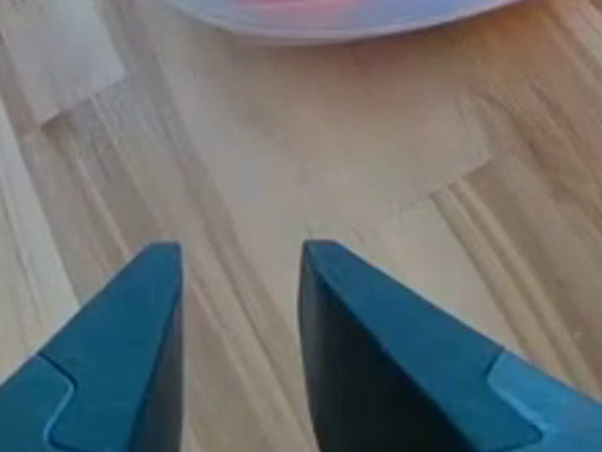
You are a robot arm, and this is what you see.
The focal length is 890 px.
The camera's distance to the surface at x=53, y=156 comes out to 286 millimetres.
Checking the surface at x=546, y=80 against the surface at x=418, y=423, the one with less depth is the surface at x=418, y=423.
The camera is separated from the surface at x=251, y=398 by 250 millimetres.
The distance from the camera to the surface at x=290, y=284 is 259 millimetres.
